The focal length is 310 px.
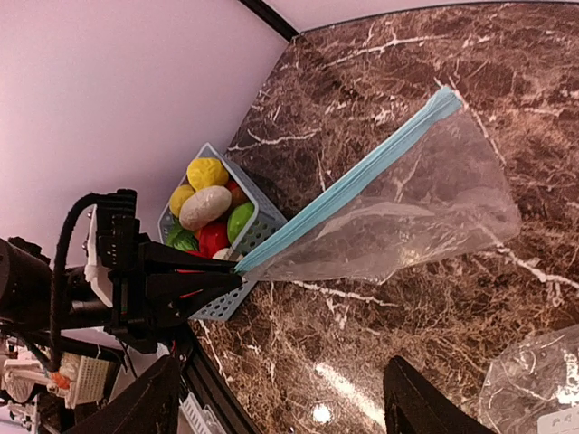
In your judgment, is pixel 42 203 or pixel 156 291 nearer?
pixel 156 291

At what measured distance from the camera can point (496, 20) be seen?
30.3 centimetres

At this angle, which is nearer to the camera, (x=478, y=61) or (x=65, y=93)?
(x=478, y=61)

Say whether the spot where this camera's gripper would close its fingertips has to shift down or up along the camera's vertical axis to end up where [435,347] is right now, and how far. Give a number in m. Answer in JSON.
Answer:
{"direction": "down", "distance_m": 0.071}

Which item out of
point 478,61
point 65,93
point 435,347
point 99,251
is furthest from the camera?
point 65,93

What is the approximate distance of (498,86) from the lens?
0.285m

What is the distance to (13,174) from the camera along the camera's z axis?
1.584 ft

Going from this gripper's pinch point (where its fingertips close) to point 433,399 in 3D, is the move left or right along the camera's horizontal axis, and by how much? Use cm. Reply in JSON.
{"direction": "right", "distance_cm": 3.9}

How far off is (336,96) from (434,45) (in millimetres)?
186

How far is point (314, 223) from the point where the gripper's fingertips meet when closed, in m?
0.115

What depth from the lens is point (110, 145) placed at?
1.965 ft

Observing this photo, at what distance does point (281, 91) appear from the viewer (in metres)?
0.633

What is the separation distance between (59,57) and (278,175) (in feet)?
1.758

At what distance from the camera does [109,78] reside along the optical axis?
55.3cm

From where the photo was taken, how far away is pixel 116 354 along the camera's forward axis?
722 millimetres

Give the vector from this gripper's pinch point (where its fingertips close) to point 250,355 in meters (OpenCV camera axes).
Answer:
(-0.045, 0.147, 0.322)

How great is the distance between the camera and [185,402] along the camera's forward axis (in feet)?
1.551

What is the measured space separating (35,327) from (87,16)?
25.33 inches

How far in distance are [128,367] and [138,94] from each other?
68.9 cm

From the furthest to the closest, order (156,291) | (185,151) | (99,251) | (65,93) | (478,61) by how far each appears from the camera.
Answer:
(185,151) → (65,93) → (478,61) → (156,291) → (99,251)

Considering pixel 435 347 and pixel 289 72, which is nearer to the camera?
pixel 435 347

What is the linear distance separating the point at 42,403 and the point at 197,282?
13.673 ft

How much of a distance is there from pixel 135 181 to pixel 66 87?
0.885 feet

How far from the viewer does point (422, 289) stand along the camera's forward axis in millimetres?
284

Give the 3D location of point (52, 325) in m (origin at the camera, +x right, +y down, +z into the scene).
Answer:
(-0.177, 0.083, 0.185)

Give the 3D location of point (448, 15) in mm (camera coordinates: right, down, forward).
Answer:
(266, -321, 371)

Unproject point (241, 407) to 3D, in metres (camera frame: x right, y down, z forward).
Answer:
(-0.058, 0.273, 0.387)
